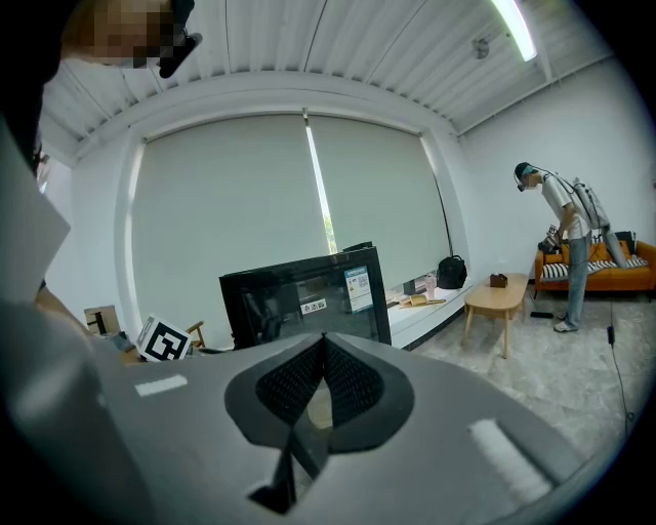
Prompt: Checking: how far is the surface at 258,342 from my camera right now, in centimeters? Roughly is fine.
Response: 30 centimeters from the camera.

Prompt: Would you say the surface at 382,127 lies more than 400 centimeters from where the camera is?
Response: no

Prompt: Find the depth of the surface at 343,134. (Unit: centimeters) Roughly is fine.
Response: About 138 centimeters.

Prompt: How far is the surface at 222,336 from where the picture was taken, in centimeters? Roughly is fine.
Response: The depth is 100 centimeters.

